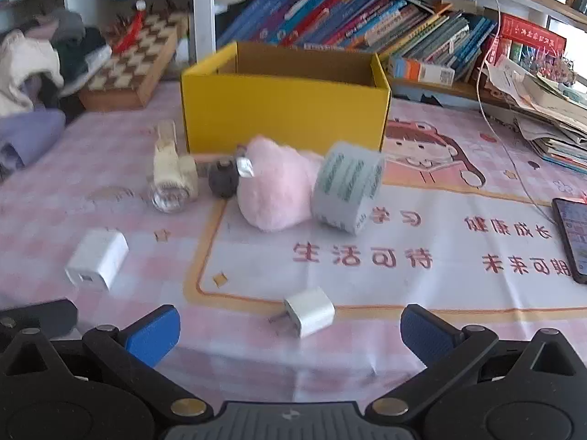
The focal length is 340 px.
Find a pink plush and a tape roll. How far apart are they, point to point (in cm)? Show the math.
Pink plush: pixel (273, 199), depth ≈ 29.2 cm
Tape roll: pixel (350, 176), depth ≈ 28.6 cm
Gap across the image ≈ 6.8 cm
Depth gap = 29.2 - 28.6 = 0.6 cm
Straight-line distance = √(gap across the image² + depth gap²) = √(6.8² + 0.6²) = 6.8 cm
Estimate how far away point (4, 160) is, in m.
0.41
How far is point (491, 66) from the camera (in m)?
0.61
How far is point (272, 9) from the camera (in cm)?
64.9
